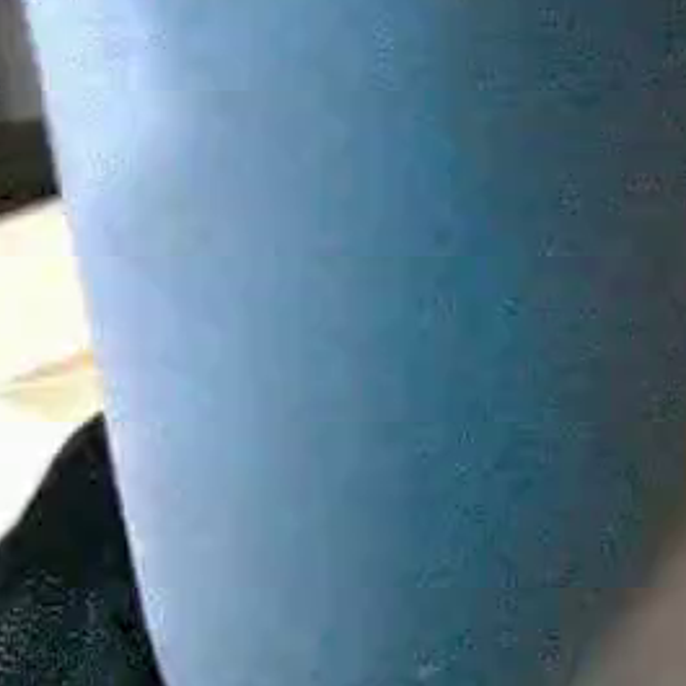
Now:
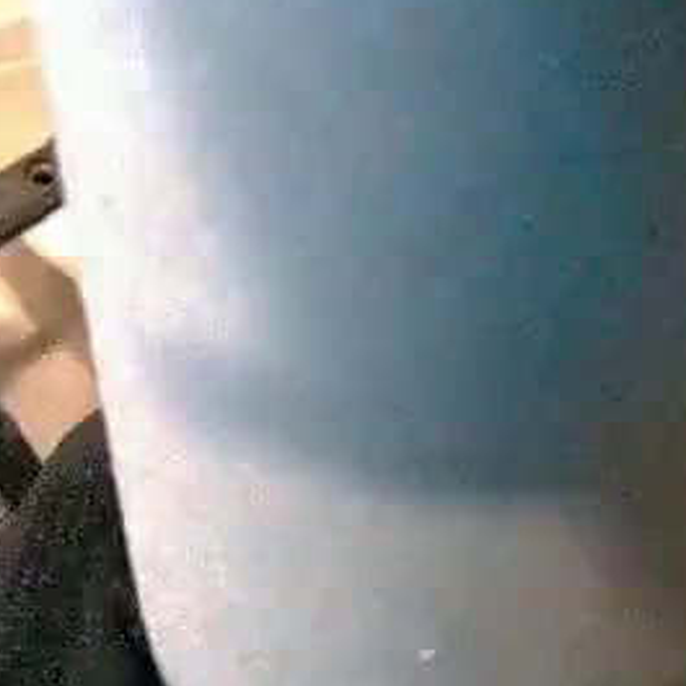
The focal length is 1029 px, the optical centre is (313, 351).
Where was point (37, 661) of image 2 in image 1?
on the gripper
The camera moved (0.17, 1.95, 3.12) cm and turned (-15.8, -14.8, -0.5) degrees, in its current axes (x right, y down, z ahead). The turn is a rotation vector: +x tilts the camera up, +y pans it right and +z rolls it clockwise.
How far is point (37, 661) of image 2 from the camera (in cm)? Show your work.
In image 1: it moves with the camera, so can't triangulate
Depth ≈ 7.2 cm
